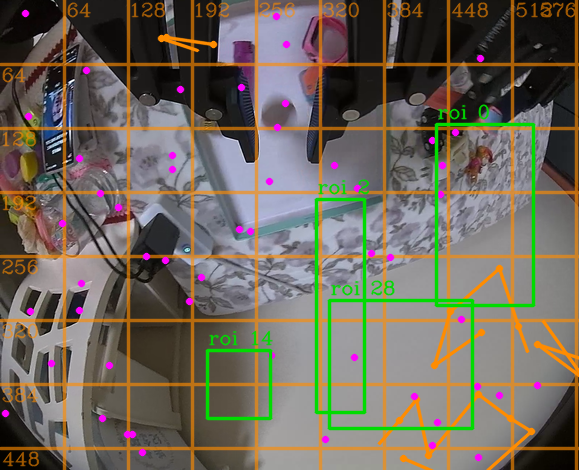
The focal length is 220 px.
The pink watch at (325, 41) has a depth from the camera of 19 centimeters.
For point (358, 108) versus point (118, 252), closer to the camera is point (358, 108).
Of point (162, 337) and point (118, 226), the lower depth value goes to point (118, 226).
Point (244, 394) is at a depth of 33 centimeters.
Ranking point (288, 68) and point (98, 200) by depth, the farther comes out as point (98, 200).
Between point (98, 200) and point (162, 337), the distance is 37 centimeters.
